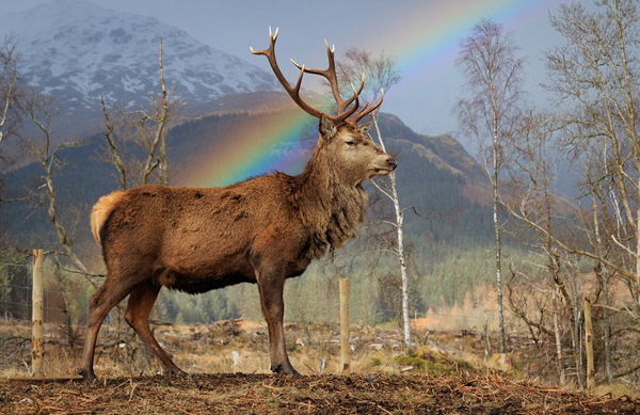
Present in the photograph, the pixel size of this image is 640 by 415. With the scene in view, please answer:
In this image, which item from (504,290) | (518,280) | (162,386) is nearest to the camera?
(162,386)

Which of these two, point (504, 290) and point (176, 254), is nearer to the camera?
point (176, 254)

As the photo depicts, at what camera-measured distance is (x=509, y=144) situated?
23.0m

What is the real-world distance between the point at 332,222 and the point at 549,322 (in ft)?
52.7

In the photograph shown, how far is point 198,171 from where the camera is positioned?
4178 centimetres

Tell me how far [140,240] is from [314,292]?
3168 cm

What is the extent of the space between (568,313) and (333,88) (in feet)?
46.6

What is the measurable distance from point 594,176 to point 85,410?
61.2ft

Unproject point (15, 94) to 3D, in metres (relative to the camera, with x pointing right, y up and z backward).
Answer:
(-10.68, 3.96, -21.06)

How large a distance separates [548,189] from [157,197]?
1565cm

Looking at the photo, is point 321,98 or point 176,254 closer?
point 176,254

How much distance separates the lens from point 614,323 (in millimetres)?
19812

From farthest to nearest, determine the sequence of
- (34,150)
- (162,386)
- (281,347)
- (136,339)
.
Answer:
(34,150), (136,339), (281,347), (162,386)

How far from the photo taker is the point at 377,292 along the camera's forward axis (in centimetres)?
4009

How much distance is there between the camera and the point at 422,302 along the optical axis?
57.1 metres

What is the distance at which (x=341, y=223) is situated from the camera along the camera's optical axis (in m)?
7.35

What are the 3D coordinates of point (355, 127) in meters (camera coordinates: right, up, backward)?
(0.45, 1.02, -7.63)

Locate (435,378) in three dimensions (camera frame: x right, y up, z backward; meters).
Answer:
(1.18, -1.74, -6.11)

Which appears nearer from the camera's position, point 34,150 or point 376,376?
point 376,376

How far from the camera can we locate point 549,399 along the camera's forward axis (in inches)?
203

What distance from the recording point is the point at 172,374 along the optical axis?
6930 mm

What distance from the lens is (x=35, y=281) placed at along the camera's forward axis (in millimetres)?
9680

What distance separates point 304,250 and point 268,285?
71 centimetres
